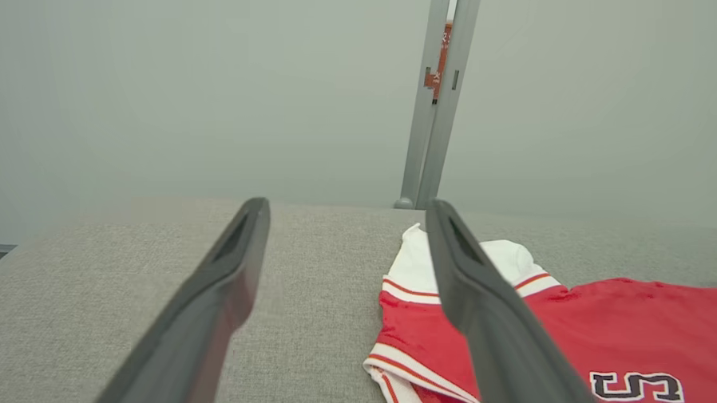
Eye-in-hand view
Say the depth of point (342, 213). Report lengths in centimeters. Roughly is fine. 47
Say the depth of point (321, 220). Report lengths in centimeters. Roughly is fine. 44
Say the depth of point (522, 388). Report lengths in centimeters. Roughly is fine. 6
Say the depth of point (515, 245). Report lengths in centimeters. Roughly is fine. 39
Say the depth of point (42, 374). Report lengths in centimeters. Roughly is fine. 24
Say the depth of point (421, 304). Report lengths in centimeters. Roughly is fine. 31
